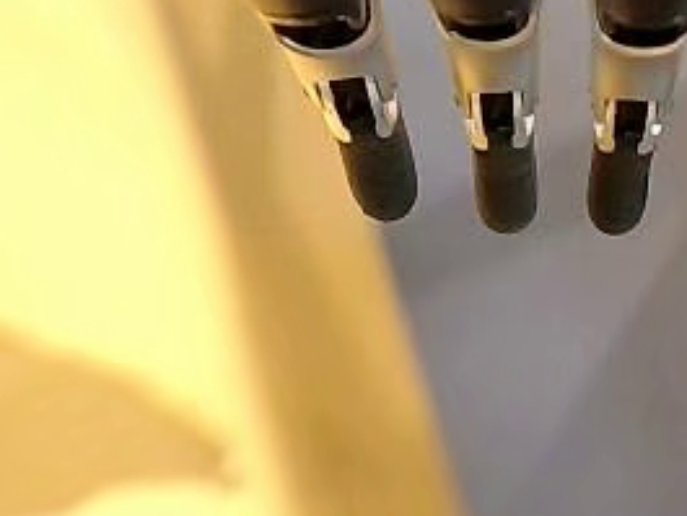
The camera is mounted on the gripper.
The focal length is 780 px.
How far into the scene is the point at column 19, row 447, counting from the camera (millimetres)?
It's roughly 150 millimetres from the lens.
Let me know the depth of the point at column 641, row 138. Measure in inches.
It's roughly 5.9 inches from the lens.
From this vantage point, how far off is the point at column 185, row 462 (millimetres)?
182 millimetres from the camera.
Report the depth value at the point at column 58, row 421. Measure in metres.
Somewhere near 0.160 metres.
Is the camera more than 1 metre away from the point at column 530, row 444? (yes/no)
No.
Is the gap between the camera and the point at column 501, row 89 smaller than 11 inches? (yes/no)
Yes.
